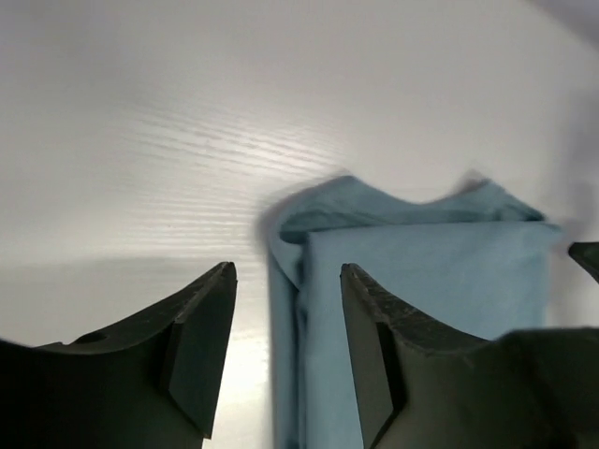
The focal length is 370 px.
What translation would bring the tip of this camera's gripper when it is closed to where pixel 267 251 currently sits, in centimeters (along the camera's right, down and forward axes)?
(-1.5, -0.3, 7.1)

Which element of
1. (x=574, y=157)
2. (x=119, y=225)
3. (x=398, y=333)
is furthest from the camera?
(x=574, y=157)

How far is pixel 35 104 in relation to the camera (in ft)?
0.508

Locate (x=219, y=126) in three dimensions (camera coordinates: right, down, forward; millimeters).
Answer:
(-44, -55, 196)

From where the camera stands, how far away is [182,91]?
18.4cm

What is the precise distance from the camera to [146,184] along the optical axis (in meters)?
0.181

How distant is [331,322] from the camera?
251 mm

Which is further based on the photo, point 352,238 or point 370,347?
point 352,238

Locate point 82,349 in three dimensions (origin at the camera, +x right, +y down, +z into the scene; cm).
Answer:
(-3.7, 2.0, 6.1)

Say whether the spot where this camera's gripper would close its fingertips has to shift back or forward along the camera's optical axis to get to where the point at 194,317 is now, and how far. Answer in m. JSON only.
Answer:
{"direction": "back", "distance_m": 0.056}

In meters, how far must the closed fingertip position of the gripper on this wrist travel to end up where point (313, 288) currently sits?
0.091

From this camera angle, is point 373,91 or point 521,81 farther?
point 521,81

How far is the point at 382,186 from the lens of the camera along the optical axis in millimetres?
259

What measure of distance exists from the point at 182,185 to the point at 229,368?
4.36 inches

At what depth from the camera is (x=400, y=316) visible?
0.290 feet

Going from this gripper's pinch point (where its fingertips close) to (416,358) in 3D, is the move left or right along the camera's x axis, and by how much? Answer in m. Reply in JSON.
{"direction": "right", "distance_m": 0.023}

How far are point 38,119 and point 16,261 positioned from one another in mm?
63

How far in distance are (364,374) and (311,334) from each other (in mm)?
145

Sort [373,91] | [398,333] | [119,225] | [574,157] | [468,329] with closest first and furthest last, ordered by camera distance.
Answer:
[398,333] → [119,225] → [373,91] → [468,329] → [574,157]

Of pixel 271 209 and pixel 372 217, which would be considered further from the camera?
pixel 372 217

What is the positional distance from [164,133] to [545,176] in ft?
1.199

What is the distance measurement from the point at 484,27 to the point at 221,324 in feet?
1.019

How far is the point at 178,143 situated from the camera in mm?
186

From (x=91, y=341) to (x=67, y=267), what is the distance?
4.73 inches

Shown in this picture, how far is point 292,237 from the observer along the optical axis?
22.9 cm

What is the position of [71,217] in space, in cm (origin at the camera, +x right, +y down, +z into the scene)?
(-10.6, -0.6, 16.7)

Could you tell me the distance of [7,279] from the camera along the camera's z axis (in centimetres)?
15.8
